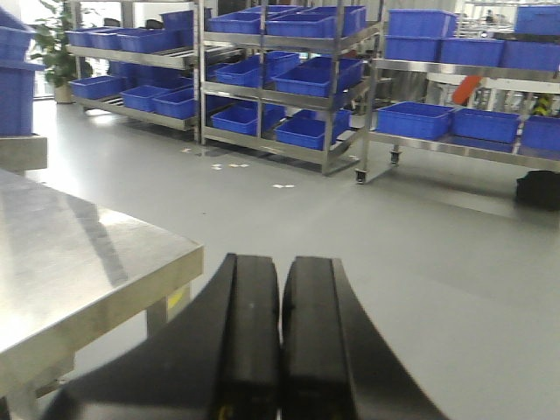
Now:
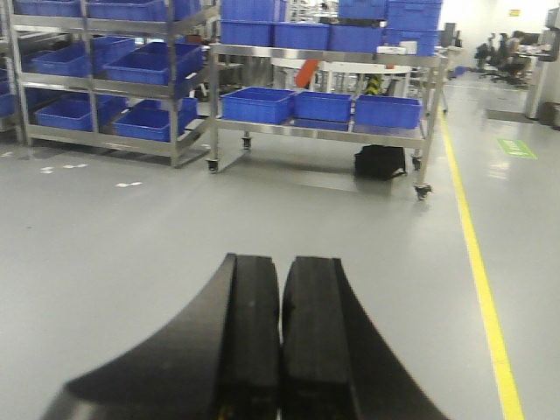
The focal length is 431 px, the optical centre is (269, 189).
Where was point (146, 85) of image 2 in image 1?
[308, 96]
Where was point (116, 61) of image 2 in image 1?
[284, 74]
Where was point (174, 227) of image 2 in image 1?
[319, 229]
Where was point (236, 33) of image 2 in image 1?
[401, 49]
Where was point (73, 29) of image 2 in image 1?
[250, 44]
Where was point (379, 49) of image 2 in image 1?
out of view
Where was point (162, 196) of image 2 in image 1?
[310, 199]
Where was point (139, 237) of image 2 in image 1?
[288, 233]
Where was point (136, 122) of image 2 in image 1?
[294, 130]
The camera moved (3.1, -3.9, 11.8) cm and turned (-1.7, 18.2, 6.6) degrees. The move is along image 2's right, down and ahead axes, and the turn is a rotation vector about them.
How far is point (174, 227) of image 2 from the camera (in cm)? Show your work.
Match in image 1: (319, 229)
Lens distortion: small
Corrected for the turn = (319, 229) rotated by (1.7, -18.2, -6.6) degrees = (185, 218)
Disparity in x = 185 - 174 = 11 px
Pixels from centre = 185 - 269 = -84 px
Depth = (focal length × move right - pixels from centre × move ahead) / disparity = (431 × 3.1 - (-84) × 11.8) / 11 = (1336.1 - (-991.2)) / 11 = 2327.3 / 11 = 211.6 cm
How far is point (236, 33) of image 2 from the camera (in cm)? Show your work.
Match in image 1: (401, 49)
Lens distortion: small
Corrected for the turn = (401, 49) rotated by (1.7, -18.2, -6.6) degrees = (244, 34)
Disparity in x = 244 - 236 = 8 px, too small to triangulate
Estimated depth ≈ 269.0 cm
